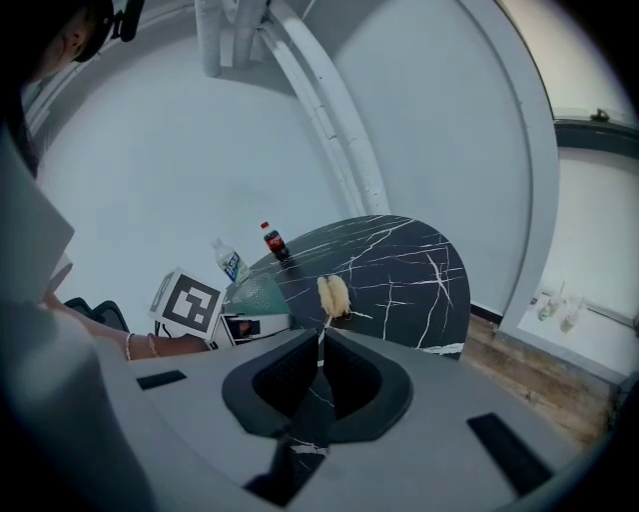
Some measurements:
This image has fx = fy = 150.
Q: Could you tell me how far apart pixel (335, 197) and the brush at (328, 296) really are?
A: Approximately 89.5 centimetres.
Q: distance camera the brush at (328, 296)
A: 24.6 centimetres from the camera.
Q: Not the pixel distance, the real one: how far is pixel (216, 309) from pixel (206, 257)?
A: They're about 83.5 centimetres apart.
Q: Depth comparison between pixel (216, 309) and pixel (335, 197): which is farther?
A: That's pixel (335, 197).
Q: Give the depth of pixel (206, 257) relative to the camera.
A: Looks like 77.0 centimetres.
